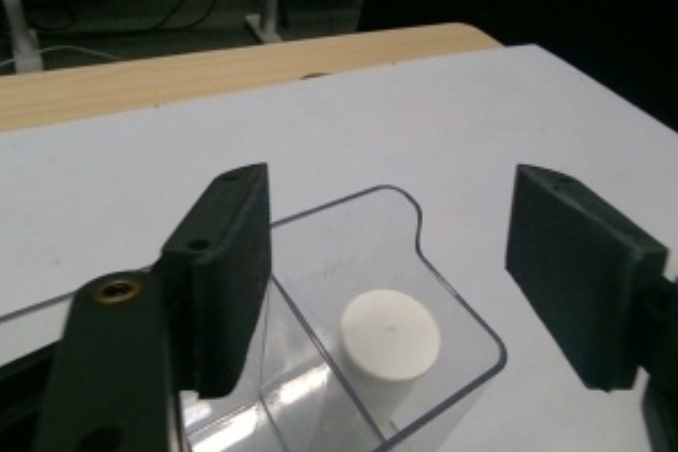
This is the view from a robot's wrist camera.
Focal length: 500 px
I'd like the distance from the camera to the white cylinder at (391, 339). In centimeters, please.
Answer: 13 cm
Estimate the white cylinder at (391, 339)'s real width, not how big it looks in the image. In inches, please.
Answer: 1 in
